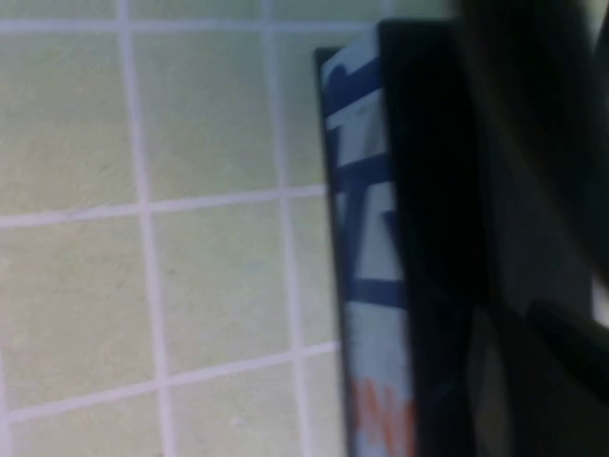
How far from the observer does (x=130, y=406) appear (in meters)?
0.16

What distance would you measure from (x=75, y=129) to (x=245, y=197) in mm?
48

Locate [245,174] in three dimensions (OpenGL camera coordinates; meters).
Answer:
(-0.017, 0.019, -0.168)

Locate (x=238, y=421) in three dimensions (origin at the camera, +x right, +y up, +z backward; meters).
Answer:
(-0.019, -0.053, -0.169)

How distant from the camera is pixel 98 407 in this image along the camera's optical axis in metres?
0.16

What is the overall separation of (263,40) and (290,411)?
4.35 inches

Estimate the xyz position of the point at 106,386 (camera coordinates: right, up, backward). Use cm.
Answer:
(-5.3, -3.9, -15.6)

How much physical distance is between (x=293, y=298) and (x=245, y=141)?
4.9cm

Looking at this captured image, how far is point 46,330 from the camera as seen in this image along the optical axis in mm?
151

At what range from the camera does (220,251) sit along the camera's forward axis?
0.545ft

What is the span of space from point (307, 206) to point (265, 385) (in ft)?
0.18

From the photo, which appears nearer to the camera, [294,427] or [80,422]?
[80,422]

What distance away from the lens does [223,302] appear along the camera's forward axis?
0.547 feet

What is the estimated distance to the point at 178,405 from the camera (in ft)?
0.54

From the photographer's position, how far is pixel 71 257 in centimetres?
15.3

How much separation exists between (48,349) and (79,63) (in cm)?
7.5

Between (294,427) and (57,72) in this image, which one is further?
(294,427)

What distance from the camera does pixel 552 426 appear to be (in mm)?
72

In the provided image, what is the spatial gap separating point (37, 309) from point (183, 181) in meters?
0.05

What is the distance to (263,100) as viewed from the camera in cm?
16.9
